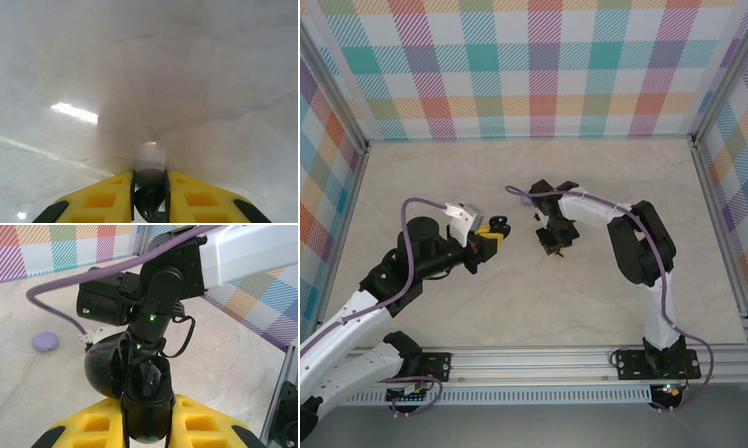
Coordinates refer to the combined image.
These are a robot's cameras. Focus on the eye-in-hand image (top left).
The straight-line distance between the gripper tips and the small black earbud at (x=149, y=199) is 0.9cm.
